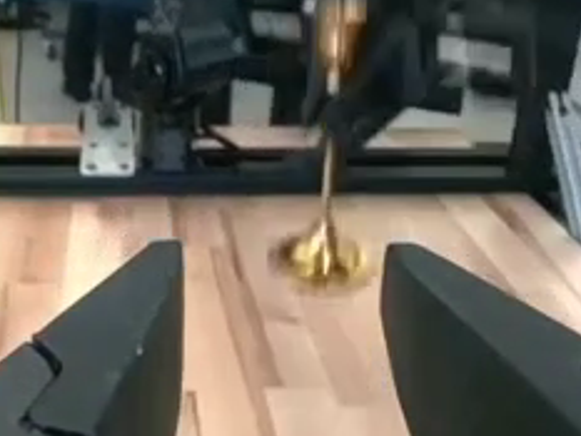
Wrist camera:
Of the spot at pixel x=532, y=432 and the spot at pixel x=514, y=272, is the latter farther from the camera?
=> Yes
So which is further, the spot at pixel x=524, y=178 or the spot at pixel x=220, y=56? Answer in a sentence.
=> Given the spot at pixel x=524, y=178 and the spot at pixel x=220, y=56, the farther one from the lens is the spot at pixel x=524, y=178.
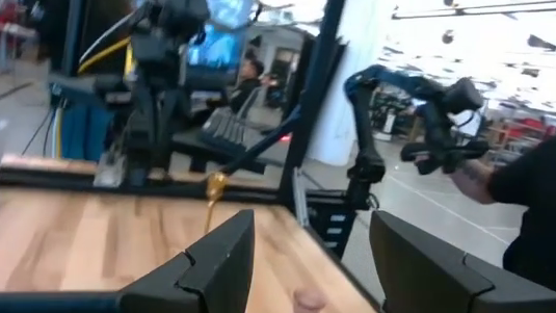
Of the spot at pixel x=67, y=217 and the spot at pixel x=73, y=185, is the latter farther from the camera?
=> Yes
So which is further, the spot at pixel x=110, y=204 or the spot at pixel x=336, y=222? Answer in a sentence.
=> Given the spot at pixel x=110, y=204 and the spot at pixel x=336, y=222, the farther one from the lens is the spot at pixel x=336, y=222.
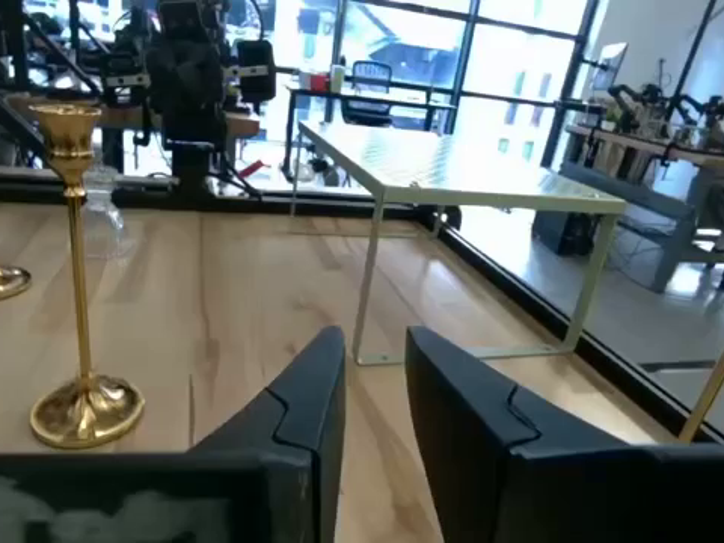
Of the spot at pixel x=306, y=408 and the spot at pixel x=183, y=374, is the latter farther from the camera?
=> Yes
So which is further, the spot at pixel x=285, y=198 or the spot at pixel x=509, y=220? Answer in a sentence.
=> Given the spot at pixel x=285, y=198 and the spot at pixel x=509, y=220, the farther one from the lens is the spot at pixel x=509, y=220.
